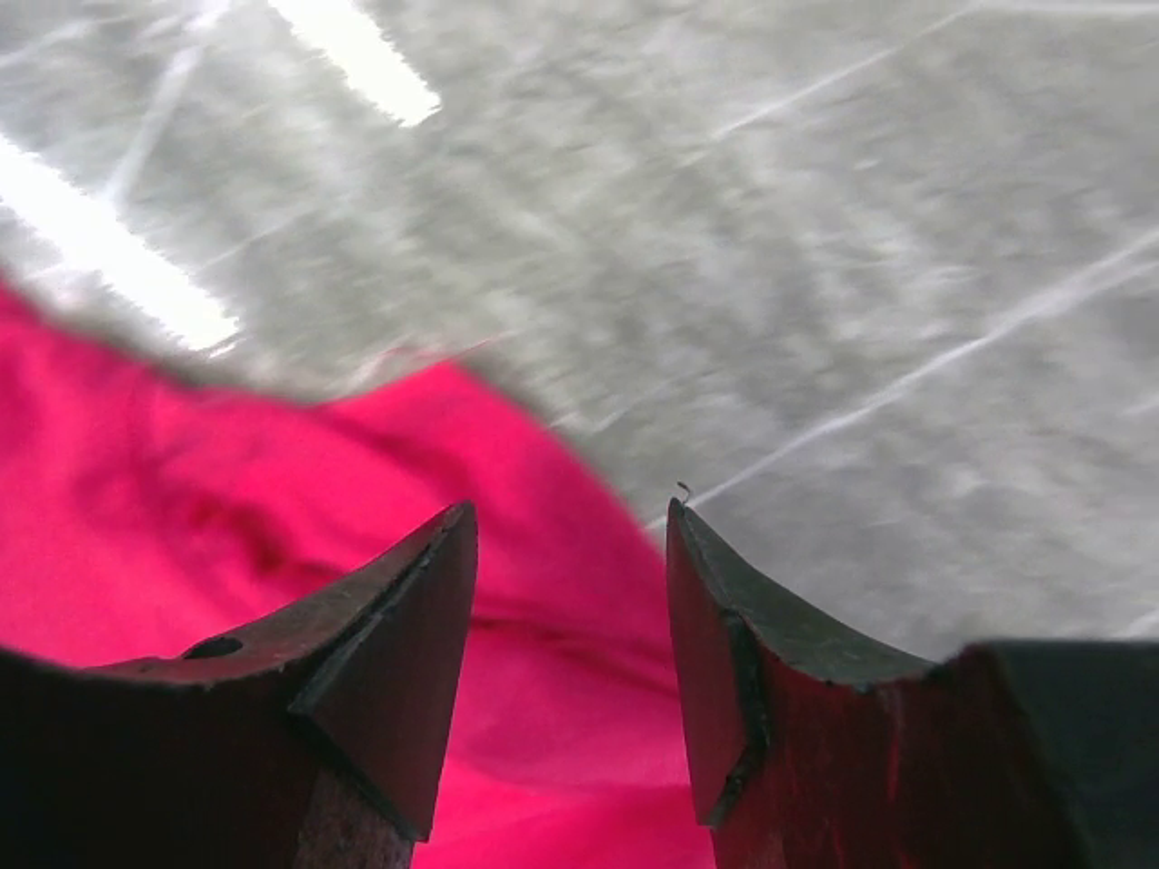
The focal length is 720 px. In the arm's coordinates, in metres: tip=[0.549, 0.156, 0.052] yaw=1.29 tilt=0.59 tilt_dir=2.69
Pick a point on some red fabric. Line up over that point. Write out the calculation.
Red fabric: at (171, 511)
Spot straight below the gripper: (559, 469)
Offset right in the picture ≈ -0.092 m
Offset up in the picture ≈ -0.006 m
Picture right, in the arm's axes = (cos(yaw), sin(yaw)) = (cos(1.29), sin(1.29)) = (0.277, 0.961)
Picture up, in the arm's axes = (-sin(yaw), cos(yaw)) = (-0.961, 0.277)
Move = offset right · picture right + offset up · picture up = -0.092 · (0.277, 0.961) + (-0.006) · (-0.961, 0.277) = (-0.020, -0.090) m
Target = tip + move = (0.549, 0.156) + (-0.020, -0.090) = (0.529, 0.066) m
Length of the move = √((-0.020)² + (-0.090)²) = 0.092 m
Lined up to begin with (within 0.02 m)? 0.092 ≥ 0.02, so no
